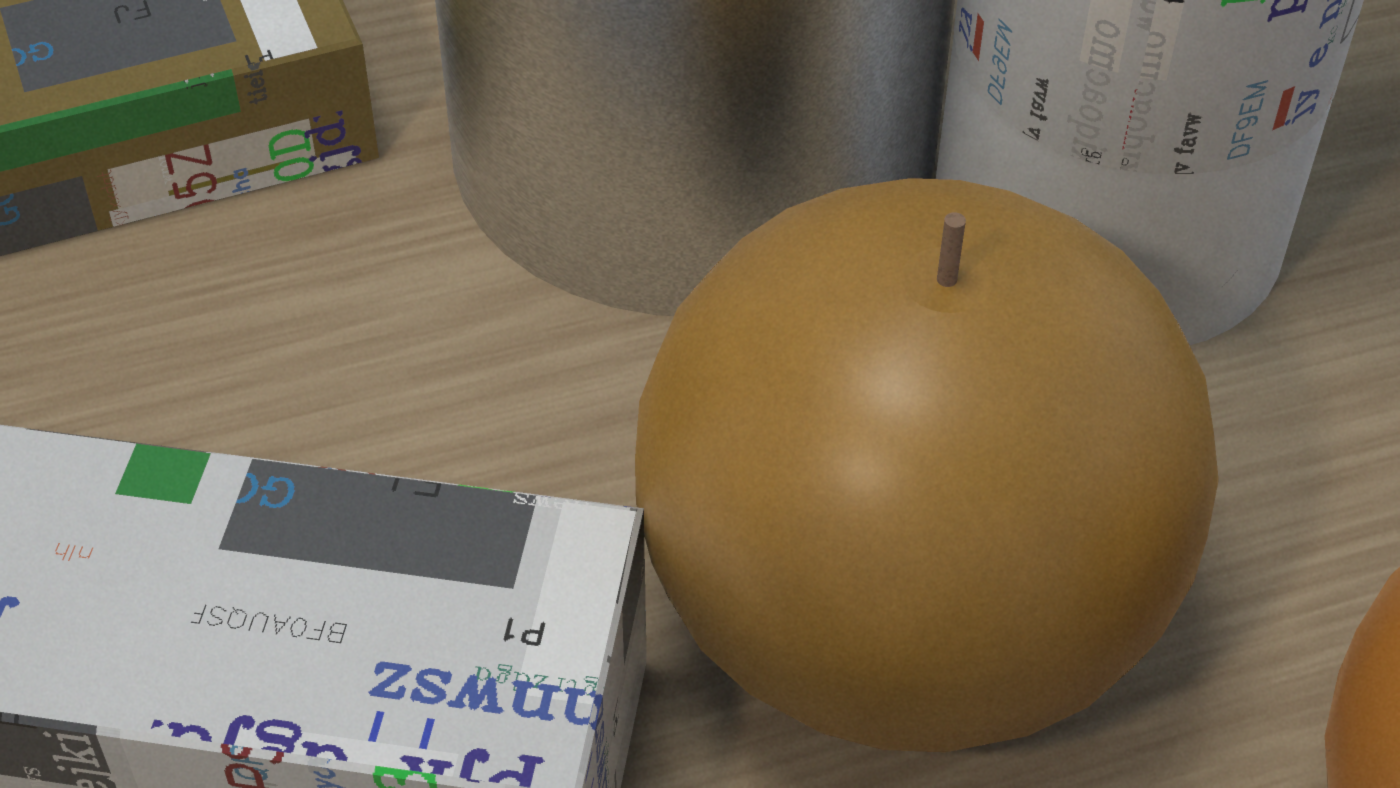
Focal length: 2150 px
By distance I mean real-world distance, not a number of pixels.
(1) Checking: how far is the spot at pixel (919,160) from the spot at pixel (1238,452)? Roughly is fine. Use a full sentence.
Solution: The vector from the spot at pixel (919,160) to the spot at pixel (1238,452) has a length of 7 cm.
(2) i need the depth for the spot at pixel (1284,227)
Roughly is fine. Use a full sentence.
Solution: The estimated depth of the spot at pixel (1284,227) from the camera is 34 cm.
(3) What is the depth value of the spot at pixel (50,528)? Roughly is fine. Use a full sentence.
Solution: Measured from the camera, the spot at pixel (50,528) is 28 cm away.
